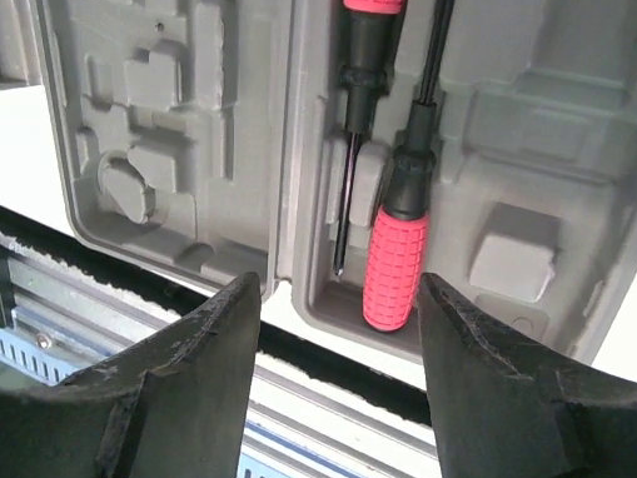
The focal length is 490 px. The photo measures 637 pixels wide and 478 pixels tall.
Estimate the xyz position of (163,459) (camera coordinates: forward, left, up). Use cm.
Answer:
(6.8, 2.1, -3.0)

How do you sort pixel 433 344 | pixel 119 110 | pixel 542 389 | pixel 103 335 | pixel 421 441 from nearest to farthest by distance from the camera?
pixel 542 389
pixel 433 344
pixel 119 110
pixel 421 441
pixel 103 335

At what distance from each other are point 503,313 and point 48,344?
0.31 metres

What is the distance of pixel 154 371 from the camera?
0.08m

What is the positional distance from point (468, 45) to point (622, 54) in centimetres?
4.6

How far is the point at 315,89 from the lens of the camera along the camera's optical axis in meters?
0.17

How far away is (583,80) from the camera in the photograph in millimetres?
148

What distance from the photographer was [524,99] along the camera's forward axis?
0.16 metres

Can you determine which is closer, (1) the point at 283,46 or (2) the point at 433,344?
(2) the point at 433,344

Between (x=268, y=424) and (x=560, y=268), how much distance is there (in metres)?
0.20

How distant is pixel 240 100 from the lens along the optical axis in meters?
0.20

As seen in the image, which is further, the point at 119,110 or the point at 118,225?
the point at 118,225

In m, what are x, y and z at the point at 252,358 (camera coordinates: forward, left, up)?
(0.135, 0.018, -0.032)

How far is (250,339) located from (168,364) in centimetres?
5.0

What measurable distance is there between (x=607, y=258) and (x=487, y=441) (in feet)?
0.37

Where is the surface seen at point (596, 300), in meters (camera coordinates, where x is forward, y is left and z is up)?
(0.166, -0.097, -0.022)

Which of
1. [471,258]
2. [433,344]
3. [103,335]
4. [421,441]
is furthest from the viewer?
[103,335]

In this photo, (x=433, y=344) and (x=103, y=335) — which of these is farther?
(x=103, y=335)

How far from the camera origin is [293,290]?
216 millimetres

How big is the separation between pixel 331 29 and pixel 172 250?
13.9 cm

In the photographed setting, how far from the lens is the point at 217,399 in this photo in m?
0.10

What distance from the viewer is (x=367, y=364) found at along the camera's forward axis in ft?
0.82

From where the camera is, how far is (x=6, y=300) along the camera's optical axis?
0.35 meters
